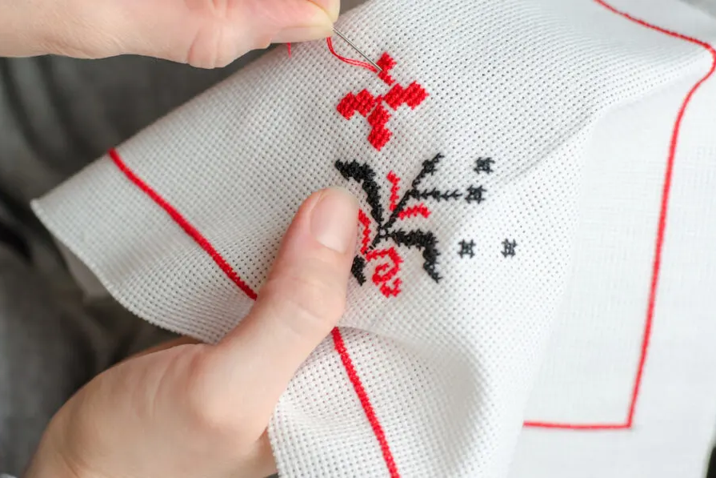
Quick one: depth of the sewing needle at [357, 49], in m? Depth: 0.22 m.
